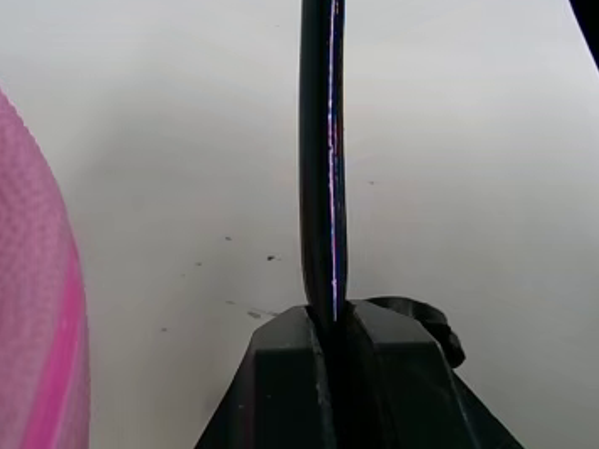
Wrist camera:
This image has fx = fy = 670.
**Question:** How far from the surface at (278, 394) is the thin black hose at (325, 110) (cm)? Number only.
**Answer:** 4

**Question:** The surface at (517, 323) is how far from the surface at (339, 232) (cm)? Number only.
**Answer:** 14

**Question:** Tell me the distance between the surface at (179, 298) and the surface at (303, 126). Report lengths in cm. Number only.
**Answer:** 13

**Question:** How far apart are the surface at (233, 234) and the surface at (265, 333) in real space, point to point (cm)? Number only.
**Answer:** 16

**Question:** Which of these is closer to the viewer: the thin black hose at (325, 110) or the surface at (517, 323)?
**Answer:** thin black hose at (325, 110)

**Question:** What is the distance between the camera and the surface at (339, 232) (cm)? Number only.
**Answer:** 10

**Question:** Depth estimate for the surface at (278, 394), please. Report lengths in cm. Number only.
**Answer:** 7

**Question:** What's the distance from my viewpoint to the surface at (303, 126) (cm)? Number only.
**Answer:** 10

